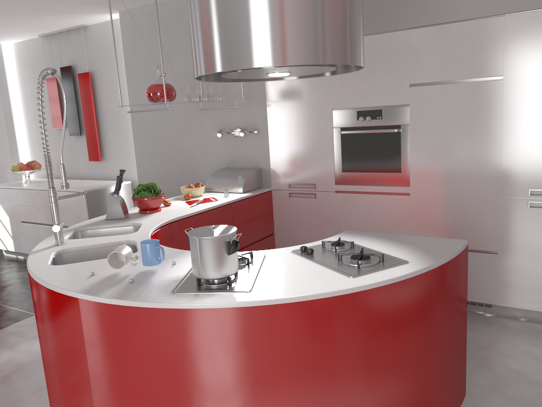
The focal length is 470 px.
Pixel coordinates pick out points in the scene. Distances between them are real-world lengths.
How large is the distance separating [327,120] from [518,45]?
139cm

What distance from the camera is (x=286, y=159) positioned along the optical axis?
3964 mm

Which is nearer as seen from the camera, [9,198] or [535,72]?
[535,72]

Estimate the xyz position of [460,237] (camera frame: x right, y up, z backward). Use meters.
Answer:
(1.35, -0.24, -3.35)

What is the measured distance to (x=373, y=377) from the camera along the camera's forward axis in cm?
177

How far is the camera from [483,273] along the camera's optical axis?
130 inches

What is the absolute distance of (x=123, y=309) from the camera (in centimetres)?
170

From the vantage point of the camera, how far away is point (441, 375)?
6.57 ft

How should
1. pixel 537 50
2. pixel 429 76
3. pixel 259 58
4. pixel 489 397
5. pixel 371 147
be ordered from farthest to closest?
pixel 371 147 > pixel 429 76 > pixel 537 50 > pixel 489 397 > pixel 259 58

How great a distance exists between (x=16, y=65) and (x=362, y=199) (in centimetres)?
493

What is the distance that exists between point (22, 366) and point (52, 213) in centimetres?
122

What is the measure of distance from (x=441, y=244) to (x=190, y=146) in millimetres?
2913

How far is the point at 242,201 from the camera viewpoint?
373cm

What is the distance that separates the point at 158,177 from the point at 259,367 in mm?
3422

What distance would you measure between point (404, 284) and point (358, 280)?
0.62ft

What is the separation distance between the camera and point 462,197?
10.8ft

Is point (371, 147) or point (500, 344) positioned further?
point (371, 147)

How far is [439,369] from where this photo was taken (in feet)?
6.53

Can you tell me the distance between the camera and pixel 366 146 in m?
3.59

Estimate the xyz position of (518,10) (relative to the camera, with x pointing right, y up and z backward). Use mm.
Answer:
(1536, 1192, -2908)

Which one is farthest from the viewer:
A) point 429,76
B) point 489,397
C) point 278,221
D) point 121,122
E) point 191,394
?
point 121,122

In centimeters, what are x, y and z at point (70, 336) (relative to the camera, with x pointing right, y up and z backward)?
(-80, -53, -188)

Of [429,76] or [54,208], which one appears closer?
[54,208]
